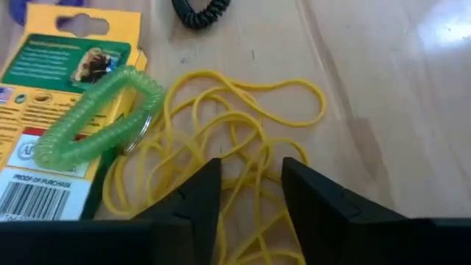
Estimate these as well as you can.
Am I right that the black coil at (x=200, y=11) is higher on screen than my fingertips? Yes.
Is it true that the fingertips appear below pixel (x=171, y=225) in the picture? No.
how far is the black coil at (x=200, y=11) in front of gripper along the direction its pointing 5.9cm.
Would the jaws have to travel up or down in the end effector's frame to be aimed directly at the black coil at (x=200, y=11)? Up.
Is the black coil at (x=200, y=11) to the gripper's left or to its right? Left.
